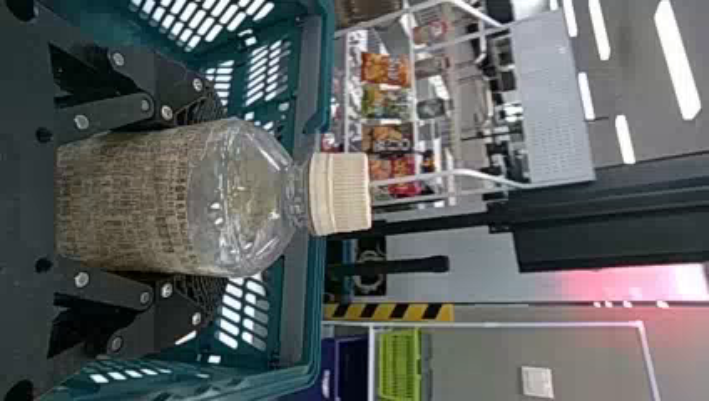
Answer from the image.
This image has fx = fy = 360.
If you measured from the camera, would the spot at <407, 299> or the spot at <373, 144> be closer? Reply in plain English. -> Looks like the spot at <373, 144>.
i need the depth for the spot at <353, 313>
Reply in plain English. -> I'd estimate 216 cm.
which of the spot at <158, 35> and the spot at <460, 269> does the camera see from farther away
Reply in plain English. -> The farther one is the spot at <460, 269>.
ok so the spot at <385, 228> and the spot at <477, 241>, which one is further away from the camera in this shot
Reply in plain English. -> The spot at <477, 241> is the farther one.
